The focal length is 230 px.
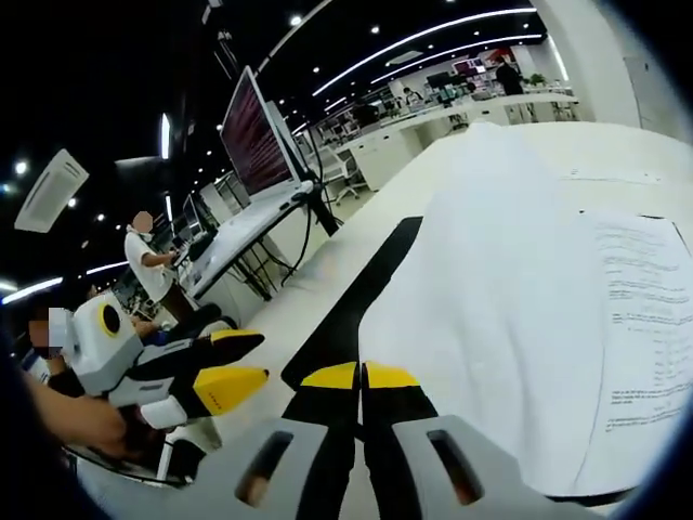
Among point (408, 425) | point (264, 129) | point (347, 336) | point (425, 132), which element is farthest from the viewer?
point (425, 132)

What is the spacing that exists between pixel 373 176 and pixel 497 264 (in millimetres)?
2685

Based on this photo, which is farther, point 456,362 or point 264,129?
point 264,129

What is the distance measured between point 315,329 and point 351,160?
122.28 inches

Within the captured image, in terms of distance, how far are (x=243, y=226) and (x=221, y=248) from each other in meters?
0.06

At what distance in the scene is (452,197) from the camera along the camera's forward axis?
1.220 feet

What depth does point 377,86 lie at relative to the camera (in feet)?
14.61

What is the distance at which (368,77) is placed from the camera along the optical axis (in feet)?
14.09

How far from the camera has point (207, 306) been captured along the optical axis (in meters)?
1.36

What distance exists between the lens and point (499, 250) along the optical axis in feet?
0.71

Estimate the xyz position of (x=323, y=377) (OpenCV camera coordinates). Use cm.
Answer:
(-1.4, 4.7, 8.8)

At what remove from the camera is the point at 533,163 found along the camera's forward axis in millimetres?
330

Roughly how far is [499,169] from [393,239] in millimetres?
288

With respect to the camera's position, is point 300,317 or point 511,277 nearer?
point 511,277

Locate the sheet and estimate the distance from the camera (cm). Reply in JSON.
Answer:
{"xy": [488, 260], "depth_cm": 21.6}

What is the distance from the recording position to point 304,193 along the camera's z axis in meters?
0.33

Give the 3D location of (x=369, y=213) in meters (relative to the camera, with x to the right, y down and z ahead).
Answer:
(0.031, -0.113, 0.487)

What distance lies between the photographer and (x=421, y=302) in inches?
8.78
